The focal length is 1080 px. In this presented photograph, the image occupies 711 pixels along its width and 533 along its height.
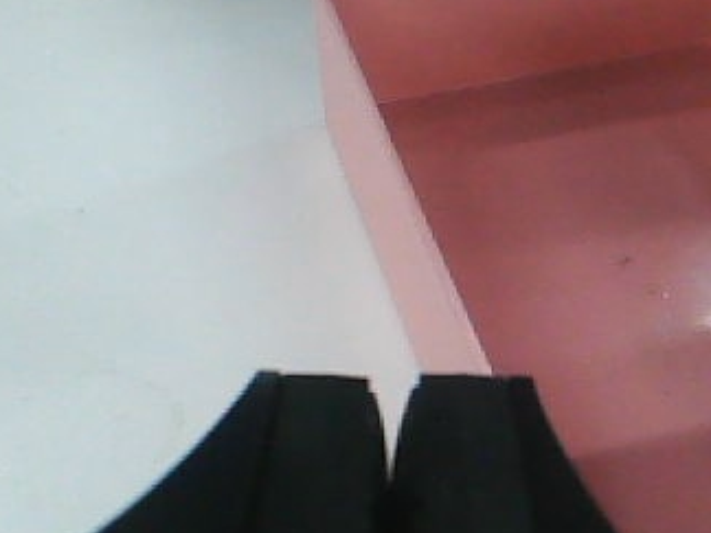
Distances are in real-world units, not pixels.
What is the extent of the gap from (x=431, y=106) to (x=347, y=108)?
9.7 centimetres

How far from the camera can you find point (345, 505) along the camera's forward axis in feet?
0.293

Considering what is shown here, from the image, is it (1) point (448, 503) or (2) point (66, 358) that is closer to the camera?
(1) point (448, 503)

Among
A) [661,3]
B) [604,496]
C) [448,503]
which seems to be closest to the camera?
[448,503]

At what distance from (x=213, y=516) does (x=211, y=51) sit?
47.3cm

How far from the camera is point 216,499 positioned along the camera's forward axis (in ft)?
0.285

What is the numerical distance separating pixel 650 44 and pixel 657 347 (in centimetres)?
17.7

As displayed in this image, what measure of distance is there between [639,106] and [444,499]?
45.6 cm

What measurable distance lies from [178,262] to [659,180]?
219mm

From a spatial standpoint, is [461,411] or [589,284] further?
[589,284]

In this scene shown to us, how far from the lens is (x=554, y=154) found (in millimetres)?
498

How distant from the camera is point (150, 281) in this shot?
456 millimetres

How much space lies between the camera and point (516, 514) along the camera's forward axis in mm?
87

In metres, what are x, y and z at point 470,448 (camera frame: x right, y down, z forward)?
(0.010, 0.016, 0.097)

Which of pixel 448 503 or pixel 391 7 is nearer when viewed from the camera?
pixel 448 503

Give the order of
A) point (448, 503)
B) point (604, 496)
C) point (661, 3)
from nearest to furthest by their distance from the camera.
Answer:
1. point (448, 503)
2. point (604, 496)
3. point (661, 3)

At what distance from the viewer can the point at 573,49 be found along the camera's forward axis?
0.523 m

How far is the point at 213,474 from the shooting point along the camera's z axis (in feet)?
0.299

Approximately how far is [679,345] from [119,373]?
223mm

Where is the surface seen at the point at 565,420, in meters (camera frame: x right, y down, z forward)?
(0.080, 0.058, 0.414)

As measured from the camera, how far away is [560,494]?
0.298 feet

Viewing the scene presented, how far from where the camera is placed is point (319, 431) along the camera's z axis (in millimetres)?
100

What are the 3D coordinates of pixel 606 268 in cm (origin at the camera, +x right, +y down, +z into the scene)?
(10.7, 0.1, 46.0)
